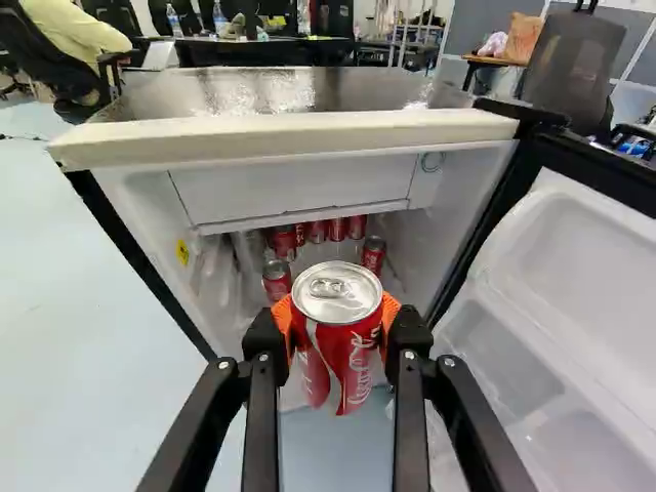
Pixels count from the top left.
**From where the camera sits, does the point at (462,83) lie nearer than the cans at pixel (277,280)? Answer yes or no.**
no

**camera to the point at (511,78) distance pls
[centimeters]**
244.2 centimeters

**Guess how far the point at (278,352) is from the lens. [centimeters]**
12.7 centimeters

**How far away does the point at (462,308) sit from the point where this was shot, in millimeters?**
345 millimeters

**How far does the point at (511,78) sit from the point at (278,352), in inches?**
137.1 inches

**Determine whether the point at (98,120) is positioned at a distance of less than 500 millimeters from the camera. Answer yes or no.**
yes

